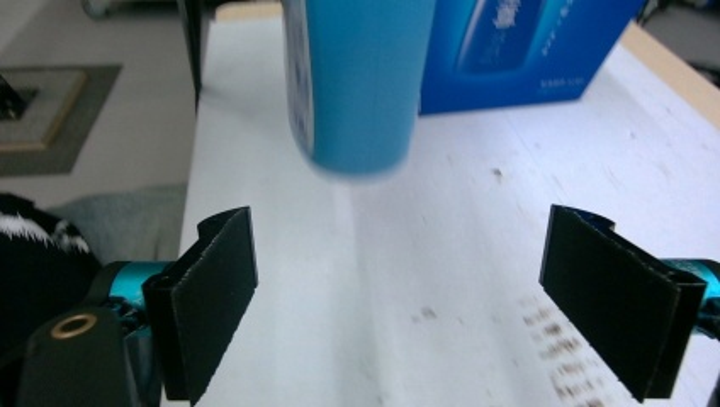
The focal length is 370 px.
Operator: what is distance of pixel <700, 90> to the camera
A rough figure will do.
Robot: It's about 43 centimeters away.
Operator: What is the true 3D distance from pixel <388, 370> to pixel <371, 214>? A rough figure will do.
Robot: About 12 centimeters apart.
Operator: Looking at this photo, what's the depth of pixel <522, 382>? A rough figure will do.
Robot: Roughly 22 centimeters.
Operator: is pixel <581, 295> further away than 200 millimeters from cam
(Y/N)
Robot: N
